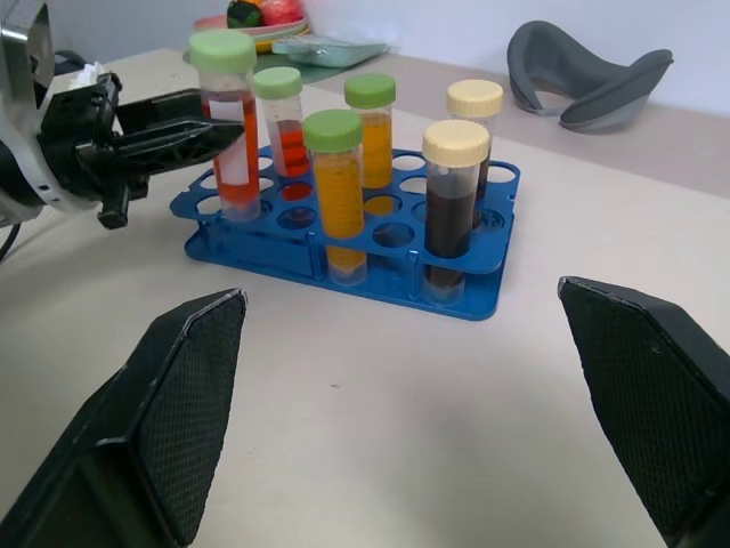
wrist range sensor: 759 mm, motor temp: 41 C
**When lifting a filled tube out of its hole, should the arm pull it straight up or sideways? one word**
Up

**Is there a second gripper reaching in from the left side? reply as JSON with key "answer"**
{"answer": "yes"}

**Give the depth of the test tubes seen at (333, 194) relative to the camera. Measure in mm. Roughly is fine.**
276

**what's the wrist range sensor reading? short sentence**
The wrist range sensor reads 759 mm.

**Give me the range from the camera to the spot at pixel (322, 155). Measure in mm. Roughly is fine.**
259

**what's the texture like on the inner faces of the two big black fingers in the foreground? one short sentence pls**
They have a fine, grid-like texture.

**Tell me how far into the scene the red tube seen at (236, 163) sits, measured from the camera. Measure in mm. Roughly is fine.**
297

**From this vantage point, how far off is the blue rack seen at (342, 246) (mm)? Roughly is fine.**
291

